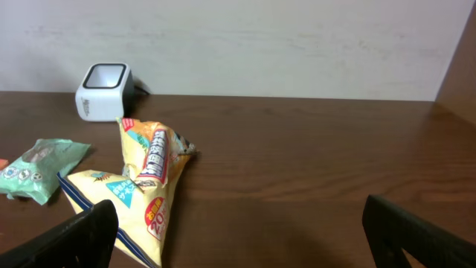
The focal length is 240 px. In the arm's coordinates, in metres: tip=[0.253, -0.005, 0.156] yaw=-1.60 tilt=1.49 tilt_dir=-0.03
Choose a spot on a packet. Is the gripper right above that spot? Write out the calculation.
Packet: pixel (28, 181)
Going straight down, the gripper lands: below the picture
Gap right in the picture ≈ -0.250 m
Gap up in the picture ≈ 0.154 m
Picture right, in the arm's axes = (cos(yaw), sin(yaw)) = (cos(-1.60), sin(-1.60)) = (-0.029, -1.000)
Picture up, in the arm's axes = (-sin(yaw), cos(yaw)) = (1.000, -0.029)
Move = gap right × picture right + gap up × picture up = -0.250 × (-0.029, -1.000) + 0.154 × (1.000, -0.029) = (0.161, 0.246) m
Goal = tip + move = (0.253, -0.005) + (0.161, 0.246) = (0.414, 0.241) m
Distance to move = √(0.161² + 0.246²) = 0.294 m
Lined up (within 0.02 m)? 0.294 ≥ 0.02, so no
